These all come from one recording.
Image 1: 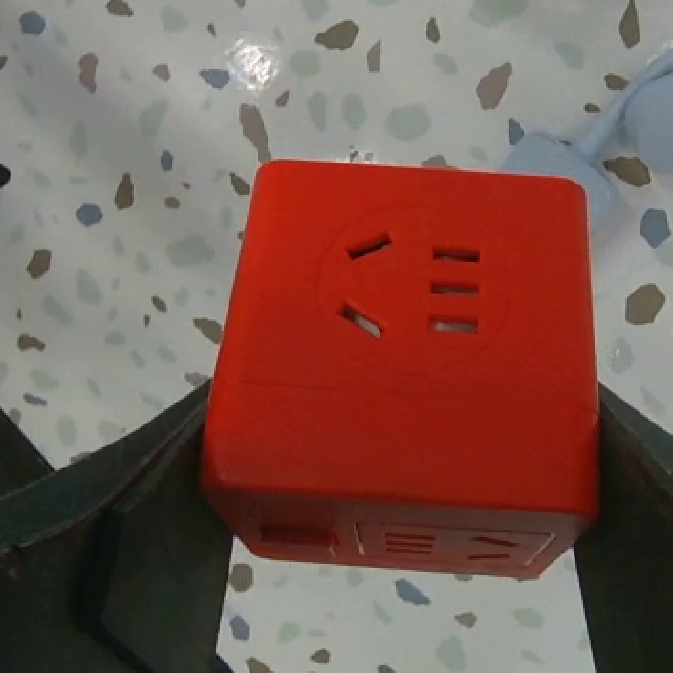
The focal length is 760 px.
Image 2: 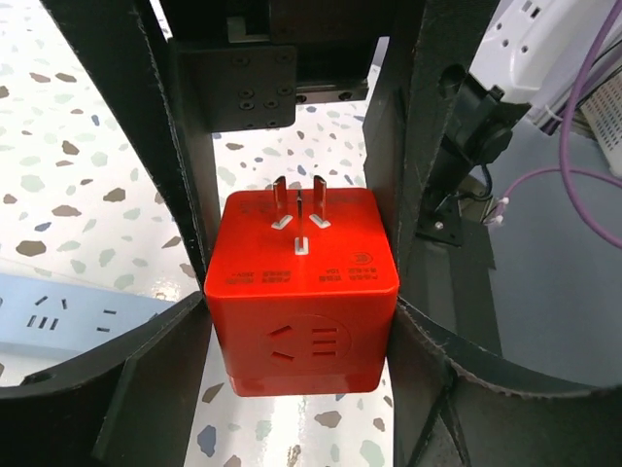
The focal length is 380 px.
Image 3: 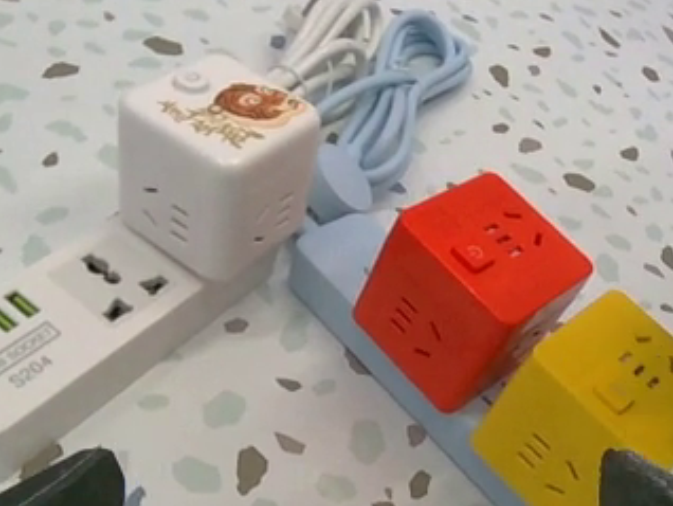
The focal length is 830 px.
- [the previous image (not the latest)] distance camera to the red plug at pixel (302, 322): 4.7 in.
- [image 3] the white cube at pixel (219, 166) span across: 3.2 in.
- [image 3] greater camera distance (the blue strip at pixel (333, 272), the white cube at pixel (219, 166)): The blue strip.
